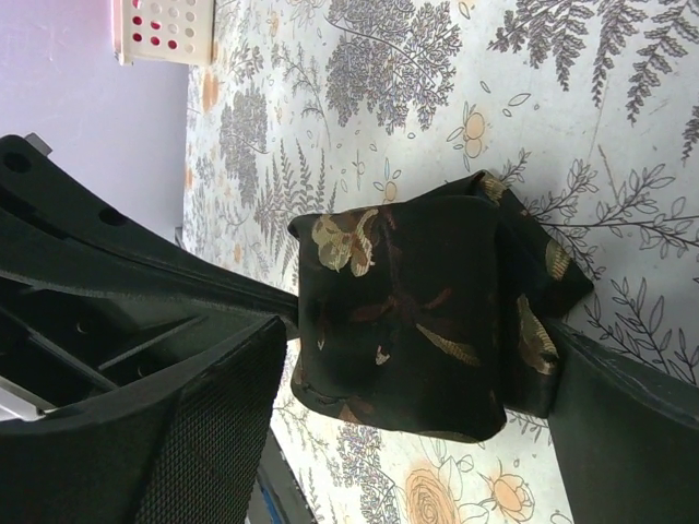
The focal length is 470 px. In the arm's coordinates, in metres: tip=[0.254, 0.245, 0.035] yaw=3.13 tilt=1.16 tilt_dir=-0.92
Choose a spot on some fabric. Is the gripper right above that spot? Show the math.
Fabric: pixel (397, 366)
Spot straight below the gripper: (410, 325)
Offset right in the picture ≈ 0.009 m (measured in the arm's xy plane; from this camera angle, the point appears left of the landing spot)
Offset up in the picture ≈ -0.009 m
Picture right, in the arm's axes = (cos(yaw), sin(yaw)) = (cos(3.13), sin(3.13)) = (-1.000, 0.012)
Picture up, in the arm's axes = (-sin(yaw), cos(yaw)) = (-0.012, -1.000)
Move = offset right × picture right + offset up × picture up = 0.009 × (-1.000, 0.012) + (-0.009) × (-0.012, -1.000) = (-0.009, 0.009) m
Goal = tip + move = (0.254, 0.245) + (-0.009, 0.009) = (0.245, 0.254) m
Distance to move = √((-0.009)² + 0.009²) = 0.013 m
Lined up (within 0.02 m)? 0.013 < 0.02, so yes
